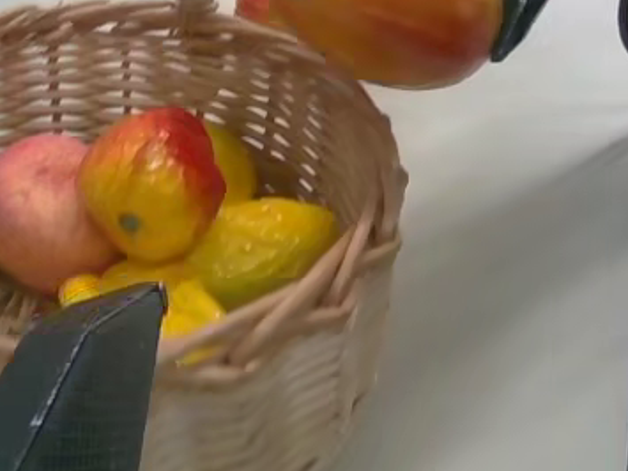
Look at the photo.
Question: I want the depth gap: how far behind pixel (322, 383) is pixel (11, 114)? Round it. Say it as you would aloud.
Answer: Nine centimetres

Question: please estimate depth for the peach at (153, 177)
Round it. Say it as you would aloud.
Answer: Twenty-four centimetres

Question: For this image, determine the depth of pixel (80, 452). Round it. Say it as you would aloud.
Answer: Seven centimetres

